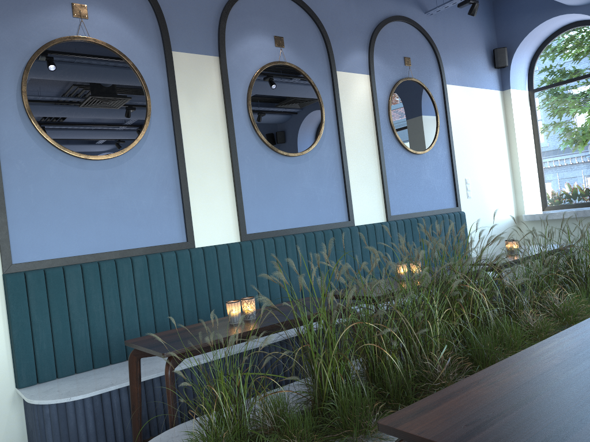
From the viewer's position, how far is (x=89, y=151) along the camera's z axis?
138 inches

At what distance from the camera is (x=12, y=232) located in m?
3.19

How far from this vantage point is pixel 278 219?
14.6 ft

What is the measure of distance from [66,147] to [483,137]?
5.03 meters

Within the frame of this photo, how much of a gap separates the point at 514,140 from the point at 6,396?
6353 mm

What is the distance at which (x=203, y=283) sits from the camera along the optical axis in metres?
3.87

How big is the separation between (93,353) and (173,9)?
262 centimetres

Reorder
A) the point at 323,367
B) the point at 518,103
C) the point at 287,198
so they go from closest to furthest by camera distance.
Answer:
the point at 323,367, the point at 287,198, the point at 518,103

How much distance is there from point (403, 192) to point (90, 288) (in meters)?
3.36

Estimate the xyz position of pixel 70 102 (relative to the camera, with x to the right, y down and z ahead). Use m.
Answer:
(-1.52, -0.80, 3.44)

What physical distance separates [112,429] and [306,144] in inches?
112

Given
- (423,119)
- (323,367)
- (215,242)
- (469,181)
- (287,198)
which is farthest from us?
(469,181)

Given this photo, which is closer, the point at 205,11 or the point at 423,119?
the point at 205,11

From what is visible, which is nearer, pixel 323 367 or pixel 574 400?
pixel 574 400

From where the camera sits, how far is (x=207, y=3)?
4.17 m

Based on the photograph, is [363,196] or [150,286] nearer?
[150,286]

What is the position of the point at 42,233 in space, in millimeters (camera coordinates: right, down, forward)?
(-1622, 83, 3289)

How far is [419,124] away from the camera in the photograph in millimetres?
5715

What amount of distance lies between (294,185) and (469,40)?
3519mm

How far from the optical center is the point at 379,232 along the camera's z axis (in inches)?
201

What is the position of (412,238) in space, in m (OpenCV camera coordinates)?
(1.24, 0.19, 5.40)

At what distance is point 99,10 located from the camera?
3620 millimetres

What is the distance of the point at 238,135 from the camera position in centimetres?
425
